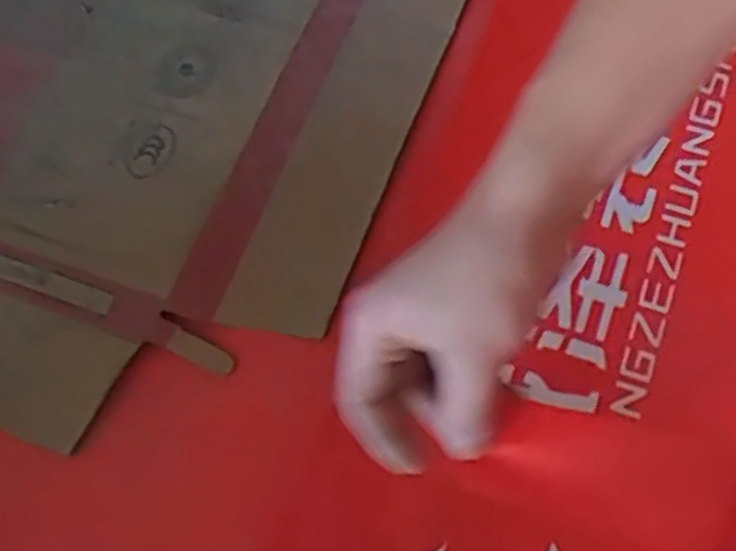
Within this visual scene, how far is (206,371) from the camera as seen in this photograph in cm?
54.2

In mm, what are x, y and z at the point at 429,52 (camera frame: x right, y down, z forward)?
(45, -162, 572)

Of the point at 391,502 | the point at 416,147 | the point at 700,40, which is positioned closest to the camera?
the point at 700,40

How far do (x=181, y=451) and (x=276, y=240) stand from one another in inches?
5.66

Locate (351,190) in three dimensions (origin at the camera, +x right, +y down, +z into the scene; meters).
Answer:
(-0.011, -0.060, 0.562)

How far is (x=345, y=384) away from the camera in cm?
37.0

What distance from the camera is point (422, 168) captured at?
0.55 metres

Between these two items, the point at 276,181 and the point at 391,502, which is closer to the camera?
the point at 391,502

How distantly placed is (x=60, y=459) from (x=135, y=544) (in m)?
0.07

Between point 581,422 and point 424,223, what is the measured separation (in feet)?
0.55

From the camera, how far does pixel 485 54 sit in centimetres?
57.2

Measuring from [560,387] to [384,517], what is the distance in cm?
13.2

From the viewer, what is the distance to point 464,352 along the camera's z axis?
340mm

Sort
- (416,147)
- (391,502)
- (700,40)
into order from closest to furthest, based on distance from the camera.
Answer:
(700,40)
(391,502)
(416,147)

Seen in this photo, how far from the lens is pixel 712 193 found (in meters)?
0.51

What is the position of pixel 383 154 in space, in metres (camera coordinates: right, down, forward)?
(0.011, -0.085, 0.564)

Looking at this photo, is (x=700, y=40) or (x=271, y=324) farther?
(x=271, y=324)

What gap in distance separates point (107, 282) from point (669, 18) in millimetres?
398

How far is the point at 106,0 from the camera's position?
627 millimetres

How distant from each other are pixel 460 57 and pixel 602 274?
19.2 centimetres

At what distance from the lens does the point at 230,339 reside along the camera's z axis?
54.6 centimetres

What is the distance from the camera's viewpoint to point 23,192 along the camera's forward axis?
60.3 centimetres
